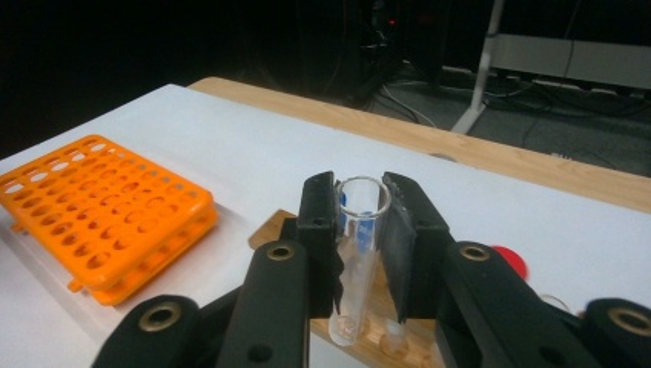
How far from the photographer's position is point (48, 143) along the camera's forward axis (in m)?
0.521

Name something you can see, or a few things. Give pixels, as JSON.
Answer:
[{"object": "red cap", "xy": [510, 259]}]

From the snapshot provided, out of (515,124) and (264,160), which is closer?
(264,160)

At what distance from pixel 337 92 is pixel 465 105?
0.704 metres

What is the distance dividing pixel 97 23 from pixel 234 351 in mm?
1356

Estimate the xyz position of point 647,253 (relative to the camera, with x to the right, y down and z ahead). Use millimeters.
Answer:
(280, 61, 288)

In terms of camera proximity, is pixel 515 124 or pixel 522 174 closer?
pixel 522 174

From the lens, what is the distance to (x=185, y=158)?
18.14 inches

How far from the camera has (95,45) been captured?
1077 mm

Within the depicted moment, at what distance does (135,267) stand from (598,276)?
38.3 cm

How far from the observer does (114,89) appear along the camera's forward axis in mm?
1164

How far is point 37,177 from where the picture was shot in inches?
14.92

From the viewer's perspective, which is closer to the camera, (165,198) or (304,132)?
(165,198)

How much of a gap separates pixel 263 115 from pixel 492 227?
14.69 inches

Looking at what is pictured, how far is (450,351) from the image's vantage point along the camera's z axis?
0.218 feet

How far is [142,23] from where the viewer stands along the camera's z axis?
1.202 metres

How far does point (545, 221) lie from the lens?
32.5cm

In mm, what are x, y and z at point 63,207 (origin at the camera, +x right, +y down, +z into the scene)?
(-254, 24, 323)
